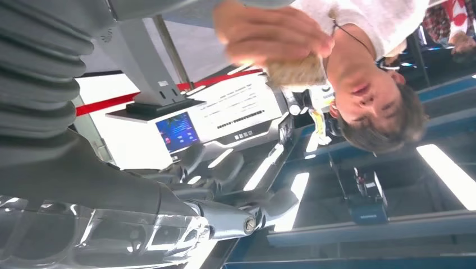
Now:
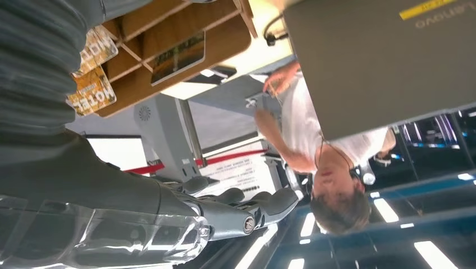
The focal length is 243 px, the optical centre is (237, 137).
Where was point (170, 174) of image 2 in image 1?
[146, 98]
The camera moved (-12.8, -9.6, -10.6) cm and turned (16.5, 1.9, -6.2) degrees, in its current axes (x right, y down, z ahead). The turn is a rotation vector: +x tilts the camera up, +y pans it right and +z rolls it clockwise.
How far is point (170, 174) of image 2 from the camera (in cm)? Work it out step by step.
Match in image 1: (146, 98)
Lens distortion: small
With the camera's turn undone = (146, 98) rotated by (-16.5, -1.9, 6.2) degrees = (139, 158)
Parallax in x = 139 − 170 = -31 px
Pixels from centre = 139 − 237 = -98 px
Depth = (focal length × move right − pixels from centre × move ahead) / parallax = (243 × (-12.8) − (-98) × (-10.6)) / (-31) = (-3110.4 − 1038.8) / (-31) = -4149.2 / (-31) = 133.8 cm
